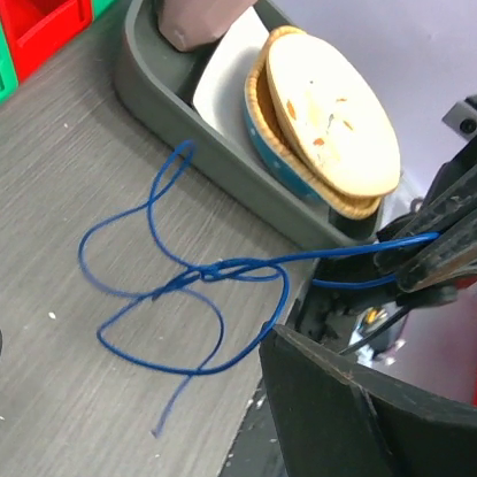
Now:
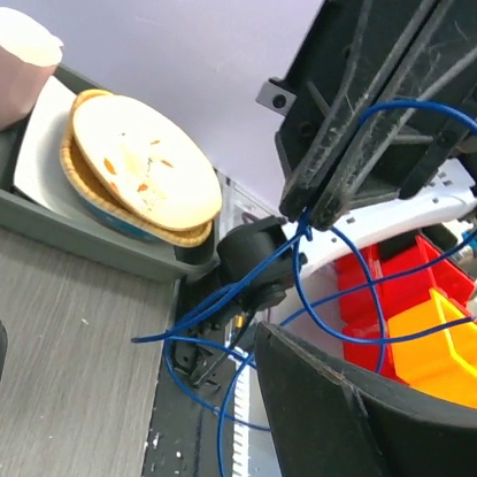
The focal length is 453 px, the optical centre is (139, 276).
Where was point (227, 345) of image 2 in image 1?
[355, 337]
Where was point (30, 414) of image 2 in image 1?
[151, 331]
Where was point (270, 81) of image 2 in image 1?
moved
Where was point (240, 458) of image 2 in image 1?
hidden
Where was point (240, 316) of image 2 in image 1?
[374, 311]
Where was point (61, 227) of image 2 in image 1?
[228, 157]
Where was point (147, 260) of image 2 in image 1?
[302, 219]
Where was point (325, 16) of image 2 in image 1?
moved
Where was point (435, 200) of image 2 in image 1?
out of view
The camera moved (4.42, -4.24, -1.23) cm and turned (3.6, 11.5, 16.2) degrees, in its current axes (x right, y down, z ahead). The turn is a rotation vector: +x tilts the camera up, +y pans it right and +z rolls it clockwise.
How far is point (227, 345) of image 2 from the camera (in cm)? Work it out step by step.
Match in image 1: (355, 337)
Lens distortion: small
Corrected for the turn = (355, 337) rotated by (-3.6, -11.5, -16.2) degrees = (265, 314)
Disparity in x = 265 - 227 = 38 px
Pixels from centre = 265 - 139 = 126 px
Depth = (focal length * move right - pixels from centre * move ahead) / disparity = (453 * 4.42 - 126 * (-1.23)) / 38 = (2002.26 - (-154.98)) / 38 = 2157.24 / 38 = 56.8 cm
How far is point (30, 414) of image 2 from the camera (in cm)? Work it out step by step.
Match in image 1: (151, 331)
Lens distortion: small
Corrected for the turn = (151, 331) rotated by (-3.6, -11.5, -16.2) degrees = (80, 368)
Disparity in x = 80 - 30 = 50 px
Pixels from centre = 80 - 139 = -59 px
Depth = (focal length * move right - pixels from centre * move ahead) / disparity = (453 * 4.42 - (-59) * (-1.23)) / 50 = (2002.26 - 72.57) / 50 = 1929.69 / 50 = 38.6 cm
